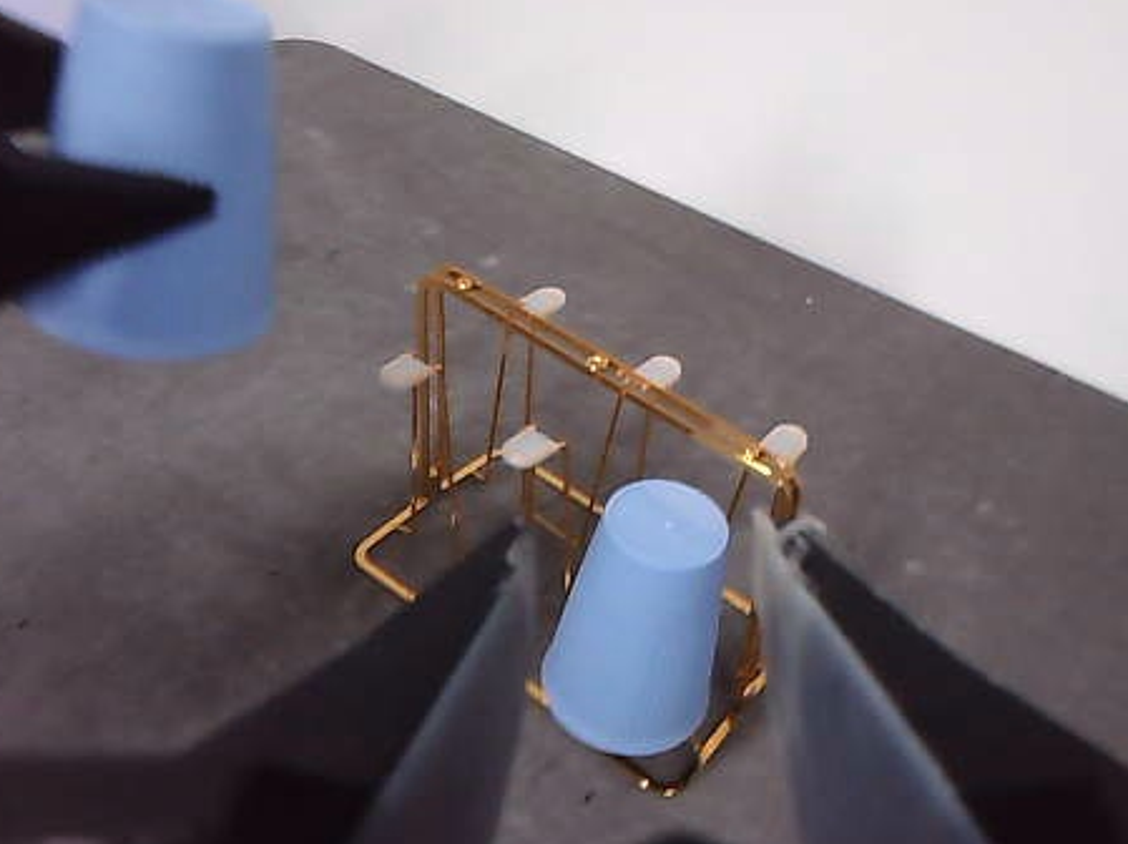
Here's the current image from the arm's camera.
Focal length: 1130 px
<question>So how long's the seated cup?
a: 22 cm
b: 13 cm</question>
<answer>b: 13 cm</answer>
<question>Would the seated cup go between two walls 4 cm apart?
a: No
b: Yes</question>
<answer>a: No</answer>
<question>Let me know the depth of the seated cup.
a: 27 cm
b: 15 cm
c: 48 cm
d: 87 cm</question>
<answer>c: 48 cm</answer>
